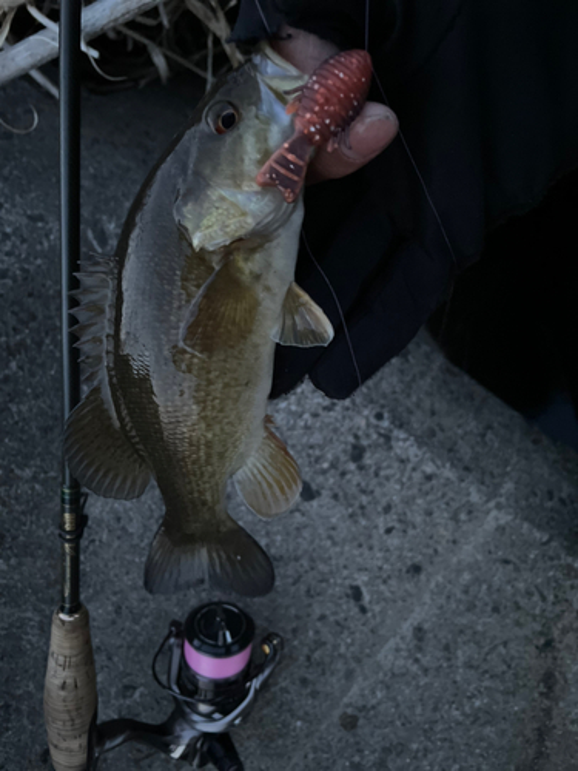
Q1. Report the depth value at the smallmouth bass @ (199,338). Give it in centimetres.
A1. ~45.4 cm

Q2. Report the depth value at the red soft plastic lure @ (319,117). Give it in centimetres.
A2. ~39.7 cm

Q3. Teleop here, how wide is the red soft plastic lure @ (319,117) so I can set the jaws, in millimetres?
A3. ~26 mm

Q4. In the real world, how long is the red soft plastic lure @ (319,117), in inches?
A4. ~2.7 in

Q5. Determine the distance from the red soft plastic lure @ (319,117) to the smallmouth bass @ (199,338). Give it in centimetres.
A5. ~12.1 cm

